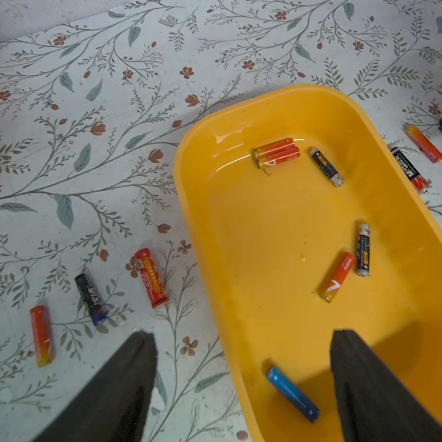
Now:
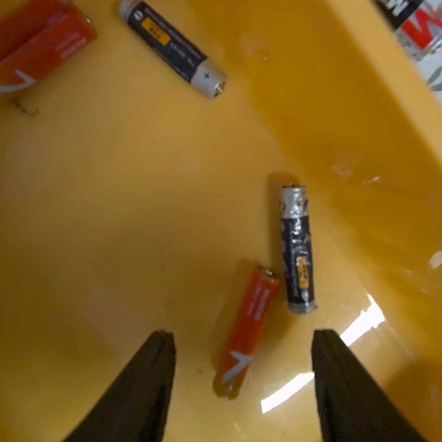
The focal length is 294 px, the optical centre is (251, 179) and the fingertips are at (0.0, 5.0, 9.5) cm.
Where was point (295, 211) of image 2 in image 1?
[365, 233]
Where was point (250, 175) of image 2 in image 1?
[348, 218]
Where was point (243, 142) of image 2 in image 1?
[347, 204]
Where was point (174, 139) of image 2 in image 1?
[320, 197]
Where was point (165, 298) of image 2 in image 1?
[305, 254]
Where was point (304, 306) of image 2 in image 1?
[364, 271]
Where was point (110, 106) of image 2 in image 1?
[298, 180]
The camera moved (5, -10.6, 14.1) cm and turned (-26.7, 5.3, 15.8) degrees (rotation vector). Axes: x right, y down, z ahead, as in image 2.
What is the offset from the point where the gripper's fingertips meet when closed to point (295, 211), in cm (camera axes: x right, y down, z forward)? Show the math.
In image 1: (365, 233)
Lens distortion: small
Without the rotation = (365, 233) rotated by (26.7, -5.3, -15.8) degrees = (330, 65)
Shift in y = 65 - 211 = -146 px
Pixels from centre = 65 - 179 = -114 px
Depth = (focal length * move down - pixels from centre * move ahead) / shift = (294 * (-10.6) - (-114) * 14.1) / (-146) = (-3116.4 - (-1607.4)) / (-146) = -1509 / (-146) = 10.3 cm
Right of the camera = (x - centre x) * depth / focal length = (295 - 251) * 10.3 / 294 = 1.5 cm
Down from the camera = (y - centre y) * depth / focal length = (211 - 179) * 10.3 / 294 = 1.1 cm
From the fingertips = (right, down, depth) - fingertips = (1.5, 1.1, 10.3) - (0.0, 5.0, 9.5) = (1.5, -3.9, 0.8) cm
Between the fingers? no
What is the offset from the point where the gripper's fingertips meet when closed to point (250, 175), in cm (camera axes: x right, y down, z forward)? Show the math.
In image 1: (348, 218)
Lens distortion: small
Without the rotation = (348, 218) rotated by (26.7, -5.3, -15.8) degrees = (312, 53)
Shift in y = 53 - 175 = -122 px
Pixels from centre = 53 - 179 = -126 px
Depth = (focal length * move down - pixels from centre * move ahead) / shift = (294 * (-10.6) - (-126) * 14.1) / (-122) = (-3116.4 - (-1776.6)) / (-122) = -1339.8 / (-122) = 11.0 cm
Right of the camera = (x - centre x) * depth / focal length = (250 - 251) * 11.0 / 294 = 0.0 cm
Down from the camera = (y - centre y) * depth / focal length = (175 - 179) * 11.0 / 294 = -0.1 cm
From the fingertips = (right, down, depth) - fingertips = (0.0, -0.1, 11.0) - (0.0, 5.0, 9.5) = (0.0, -5.1, 1.5) cm
Between the fingers? no
